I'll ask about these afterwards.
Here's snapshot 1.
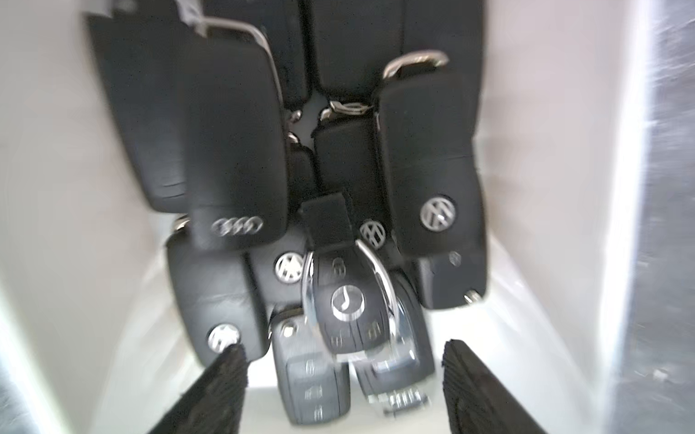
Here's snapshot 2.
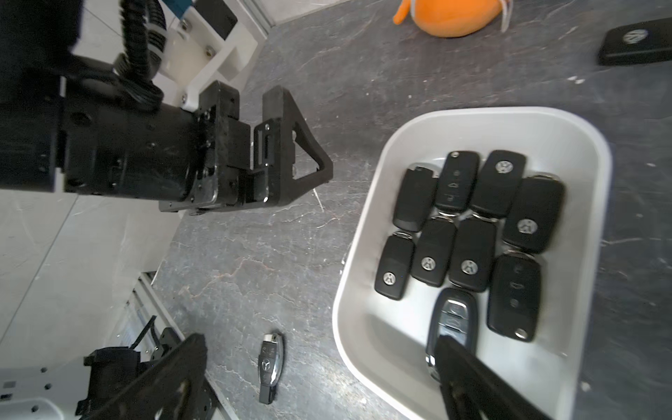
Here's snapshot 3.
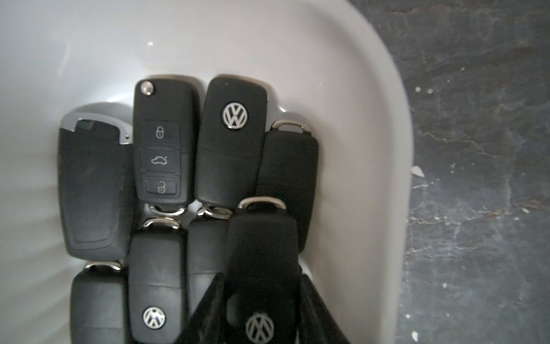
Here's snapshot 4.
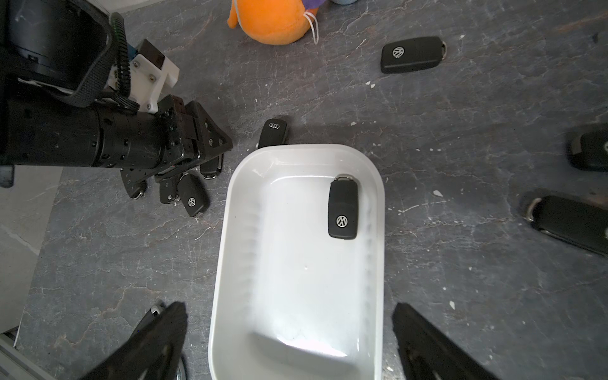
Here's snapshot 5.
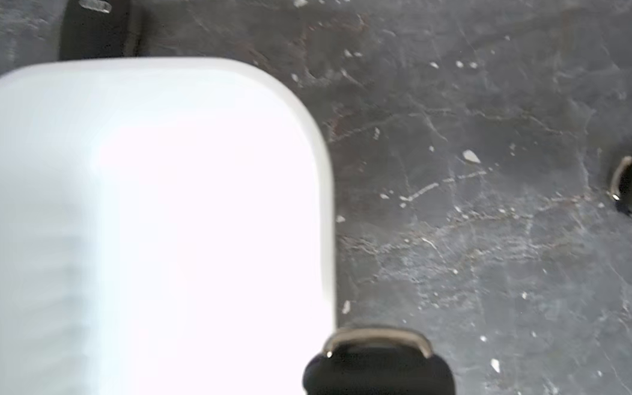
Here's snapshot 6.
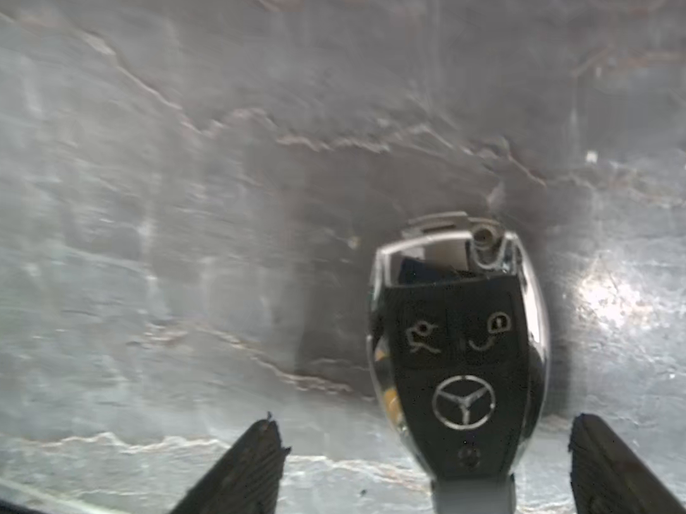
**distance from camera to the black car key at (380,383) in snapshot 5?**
about 0.082 metres

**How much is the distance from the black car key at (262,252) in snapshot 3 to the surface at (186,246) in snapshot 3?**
about 0.047 metres

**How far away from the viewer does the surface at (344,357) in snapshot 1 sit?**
about 0.136 metres

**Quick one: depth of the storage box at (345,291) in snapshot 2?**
about 0.232 metres

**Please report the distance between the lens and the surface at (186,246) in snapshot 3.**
about 0.107 metres

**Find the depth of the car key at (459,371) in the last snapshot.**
about 0.084 metres

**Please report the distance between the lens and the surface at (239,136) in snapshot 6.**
about 0.091 metres

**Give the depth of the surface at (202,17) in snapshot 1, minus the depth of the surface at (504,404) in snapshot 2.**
0.038 metres

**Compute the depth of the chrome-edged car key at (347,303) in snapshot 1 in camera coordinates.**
about 0.129 metres

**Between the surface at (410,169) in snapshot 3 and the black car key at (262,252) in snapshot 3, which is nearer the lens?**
the black car key at (262,252) in snapshot 3

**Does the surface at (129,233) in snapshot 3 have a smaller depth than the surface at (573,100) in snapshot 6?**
nope

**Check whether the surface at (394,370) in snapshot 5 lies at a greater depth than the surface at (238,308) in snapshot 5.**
nope

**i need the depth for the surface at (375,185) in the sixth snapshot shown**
about 0.088 metres

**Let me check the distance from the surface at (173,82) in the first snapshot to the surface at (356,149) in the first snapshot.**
about 0.068 metres

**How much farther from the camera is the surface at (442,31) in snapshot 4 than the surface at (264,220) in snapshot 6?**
0.161 metres

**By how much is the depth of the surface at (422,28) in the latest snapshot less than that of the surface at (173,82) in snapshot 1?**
0.028 metres

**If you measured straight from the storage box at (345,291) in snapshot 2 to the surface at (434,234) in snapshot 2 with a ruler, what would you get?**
about 0.107 metres

